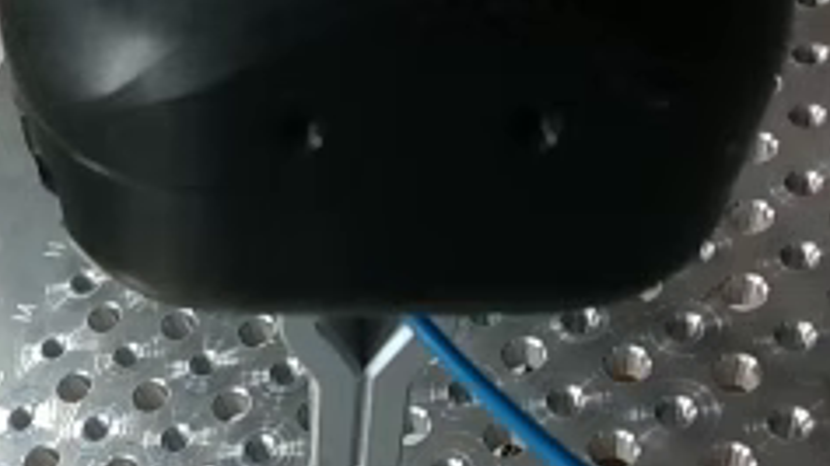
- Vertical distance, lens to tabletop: 188 millimeters
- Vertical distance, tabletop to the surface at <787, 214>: 0 millimeters
